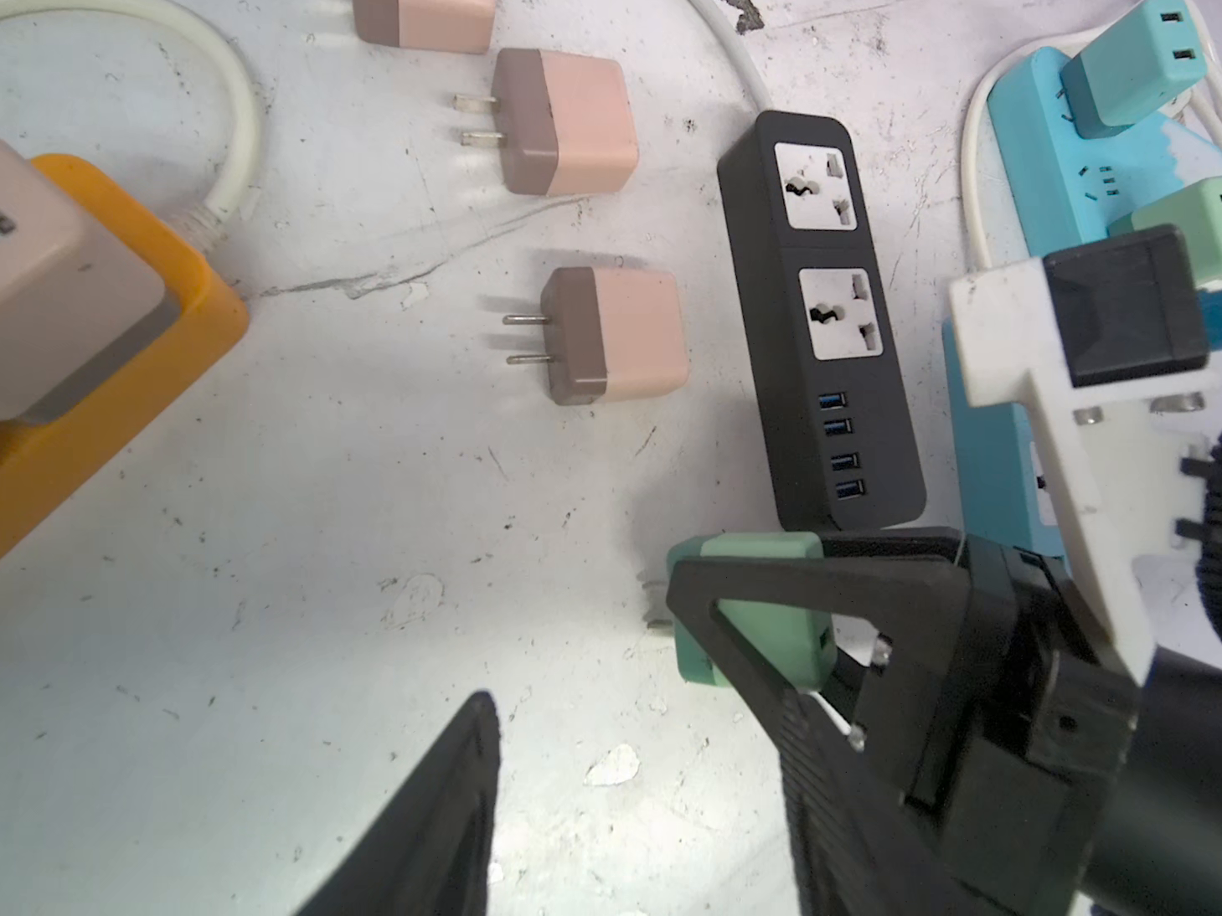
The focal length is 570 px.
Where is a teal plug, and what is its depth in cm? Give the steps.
Location: (1134, 69)
Endpoints: (1106, 30), (1159, 107)
Size in pixels = √((1159 - 1106)² + (107 - 30)²) = 93 px
Physical size ≈ 4.3 cm
Distance = focal length · physical size / size in pixels = 570 · 4.3 / 93 = 26.4 cm
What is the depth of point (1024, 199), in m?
0.317
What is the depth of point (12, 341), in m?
0.104
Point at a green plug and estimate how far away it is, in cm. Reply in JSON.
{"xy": [1207, 209], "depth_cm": 25.1}
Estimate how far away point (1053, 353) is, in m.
0.127
